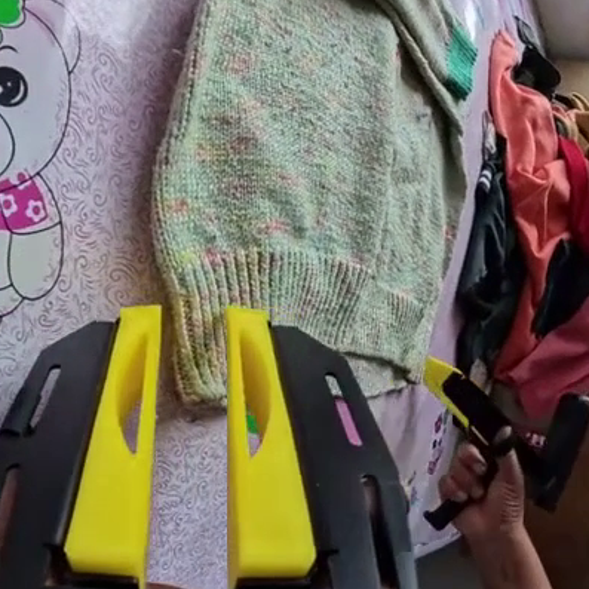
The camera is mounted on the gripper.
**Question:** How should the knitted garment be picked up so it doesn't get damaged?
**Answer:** Gently, without snagging or stretching it

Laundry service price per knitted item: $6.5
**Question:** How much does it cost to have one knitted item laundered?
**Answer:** $6.5 per item

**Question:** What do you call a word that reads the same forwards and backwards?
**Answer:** A palindrome

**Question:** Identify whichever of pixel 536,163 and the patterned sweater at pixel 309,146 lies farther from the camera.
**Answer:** Pixel 536,163.

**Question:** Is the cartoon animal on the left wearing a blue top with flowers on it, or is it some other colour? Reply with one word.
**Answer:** Pink

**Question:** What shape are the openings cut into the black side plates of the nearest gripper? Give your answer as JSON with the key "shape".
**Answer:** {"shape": "elongated slot"}

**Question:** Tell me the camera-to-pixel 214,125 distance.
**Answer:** That's 21.2cm.

